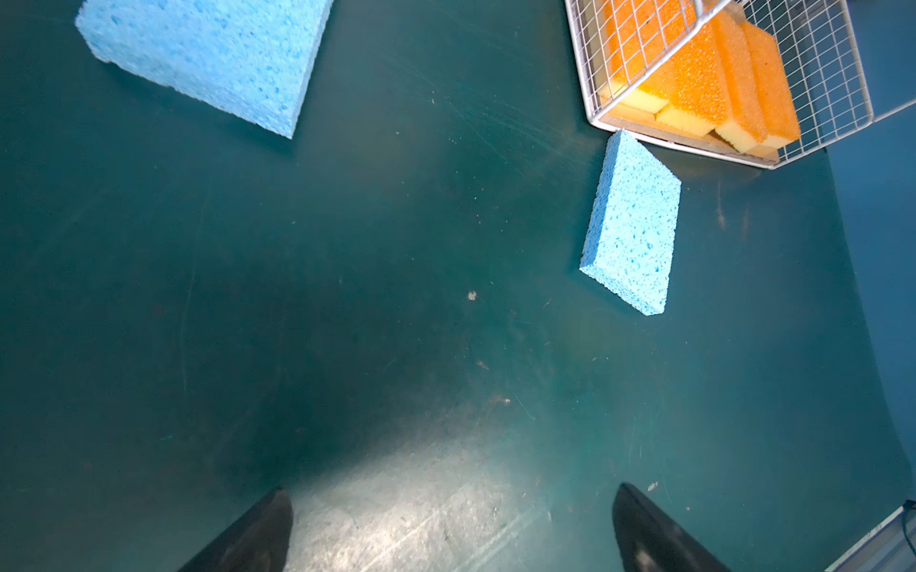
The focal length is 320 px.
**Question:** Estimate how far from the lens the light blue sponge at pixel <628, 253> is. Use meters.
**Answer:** It's 0.233 meters away.

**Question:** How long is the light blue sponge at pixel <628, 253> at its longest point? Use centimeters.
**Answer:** 11.6 centimeters.

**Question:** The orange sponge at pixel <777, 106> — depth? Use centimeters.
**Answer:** Roughly 32.5 centimeters.

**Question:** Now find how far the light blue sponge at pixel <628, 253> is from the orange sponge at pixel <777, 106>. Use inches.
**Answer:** I'd say 10.6 inches.

